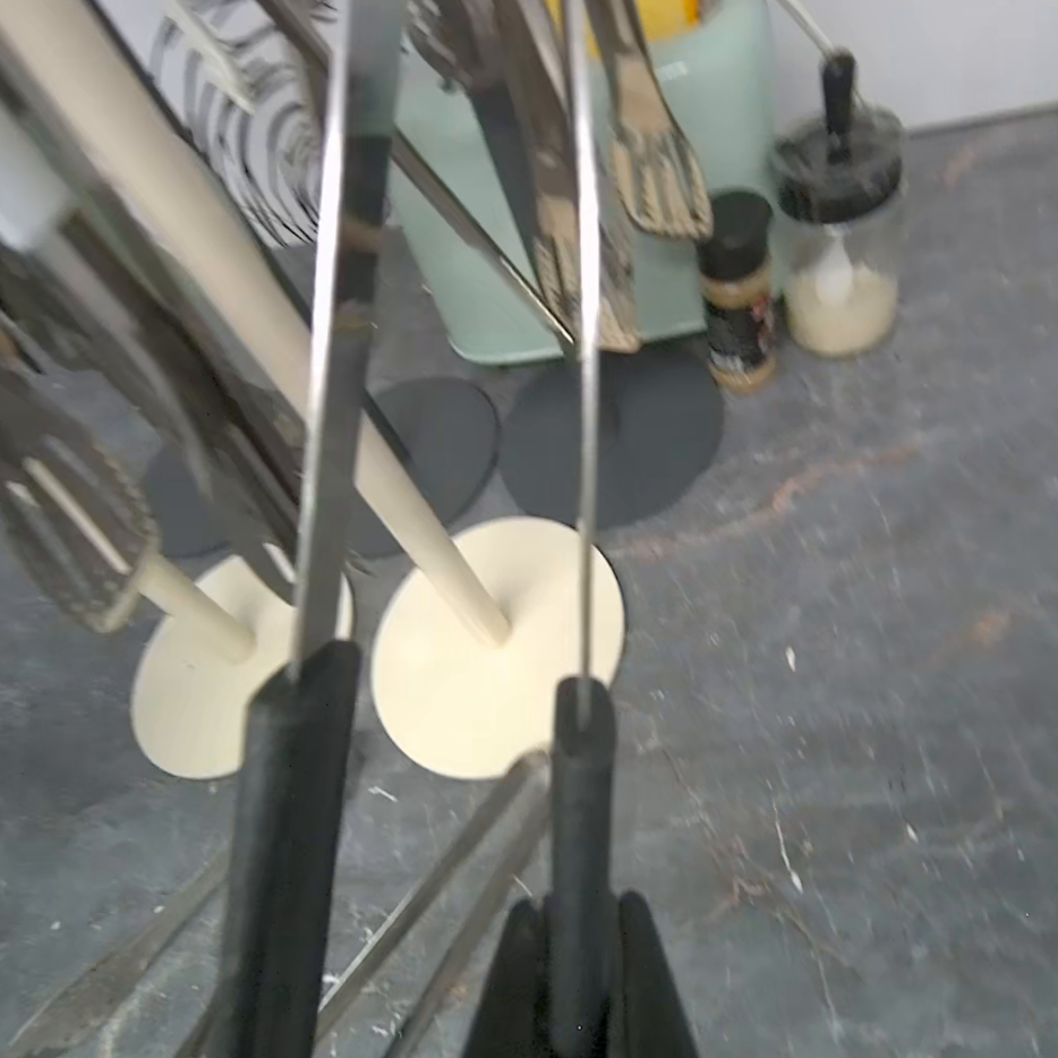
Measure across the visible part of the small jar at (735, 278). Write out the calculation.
Physical span ≈ 10.6 cm
Edge pixels: (732, 190), (740, 390)
Span in pixels = sqrt((740 - 732)^2 + (390 - 190)^2) = 200 px
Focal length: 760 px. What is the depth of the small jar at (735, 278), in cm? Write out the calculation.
Depth = focal length * physical span / span in pixels = 760 * 10.6 / 200 = 40.3 cm
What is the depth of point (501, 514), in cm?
45.4
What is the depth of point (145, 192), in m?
0.195
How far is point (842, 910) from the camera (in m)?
0.293
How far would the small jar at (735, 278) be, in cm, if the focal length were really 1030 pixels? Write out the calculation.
Depth = focal length * physical span / span in pixels = 1030 * 10.6 / 200 = 54.6 cm
